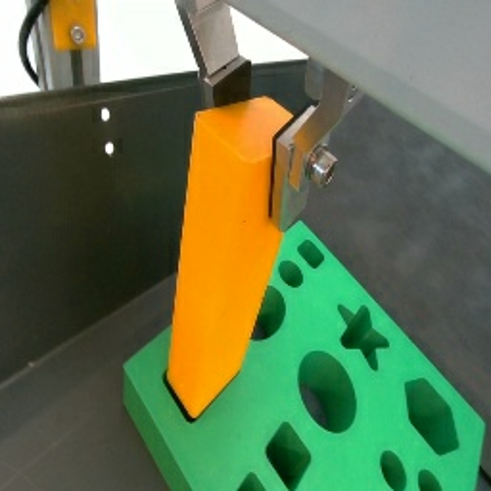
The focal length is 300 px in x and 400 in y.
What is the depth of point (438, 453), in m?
0.265
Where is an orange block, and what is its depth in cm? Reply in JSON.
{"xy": [229, 242], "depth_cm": 12.6}
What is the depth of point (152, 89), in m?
0.238
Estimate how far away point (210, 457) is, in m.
0.195
